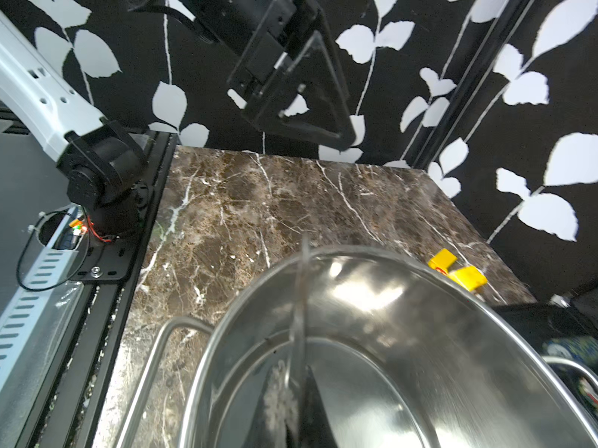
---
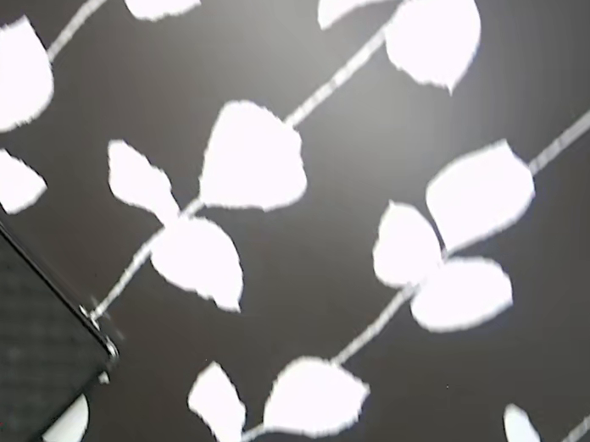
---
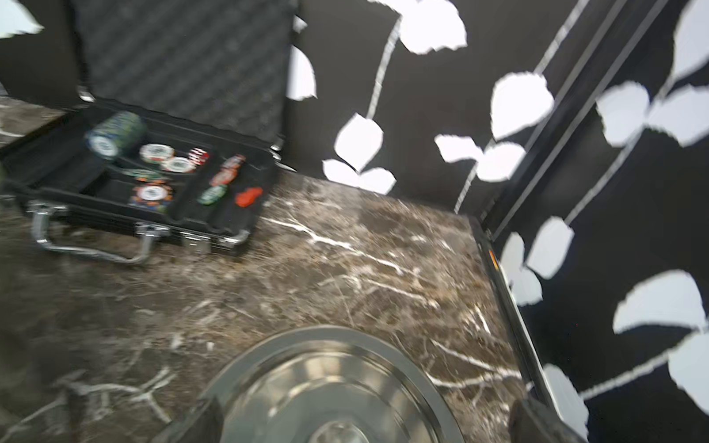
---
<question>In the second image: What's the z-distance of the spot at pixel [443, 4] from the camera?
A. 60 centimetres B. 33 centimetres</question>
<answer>A</answer>
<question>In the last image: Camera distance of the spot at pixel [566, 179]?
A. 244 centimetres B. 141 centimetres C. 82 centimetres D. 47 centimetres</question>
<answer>D</answer>
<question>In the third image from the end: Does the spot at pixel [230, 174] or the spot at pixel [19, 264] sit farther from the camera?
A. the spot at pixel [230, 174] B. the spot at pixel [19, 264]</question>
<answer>A</answer>
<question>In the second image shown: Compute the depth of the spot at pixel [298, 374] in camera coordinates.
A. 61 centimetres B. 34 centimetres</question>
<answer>A</answer>
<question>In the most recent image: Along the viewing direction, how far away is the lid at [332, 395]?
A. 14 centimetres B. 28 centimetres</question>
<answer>B</answer>
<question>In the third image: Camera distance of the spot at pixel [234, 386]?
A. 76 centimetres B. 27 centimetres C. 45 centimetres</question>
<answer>B</answer>
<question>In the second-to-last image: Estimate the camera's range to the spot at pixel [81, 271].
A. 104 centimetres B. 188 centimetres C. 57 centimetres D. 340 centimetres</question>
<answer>C</answer>
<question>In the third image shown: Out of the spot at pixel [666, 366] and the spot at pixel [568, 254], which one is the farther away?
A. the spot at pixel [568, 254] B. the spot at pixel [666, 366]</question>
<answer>A</answer>
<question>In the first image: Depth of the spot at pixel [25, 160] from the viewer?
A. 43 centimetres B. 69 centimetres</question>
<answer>A</answer>
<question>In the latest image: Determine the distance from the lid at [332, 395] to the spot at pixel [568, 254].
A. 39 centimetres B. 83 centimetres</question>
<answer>A</answer>
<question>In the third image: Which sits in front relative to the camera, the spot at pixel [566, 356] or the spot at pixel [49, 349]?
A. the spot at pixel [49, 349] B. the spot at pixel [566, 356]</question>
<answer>A</answer>
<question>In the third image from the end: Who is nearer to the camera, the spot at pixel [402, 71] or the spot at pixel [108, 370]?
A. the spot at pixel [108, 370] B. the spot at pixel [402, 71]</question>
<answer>A</answer>
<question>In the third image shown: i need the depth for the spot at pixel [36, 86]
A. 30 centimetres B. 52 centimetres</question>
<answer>B</answer>
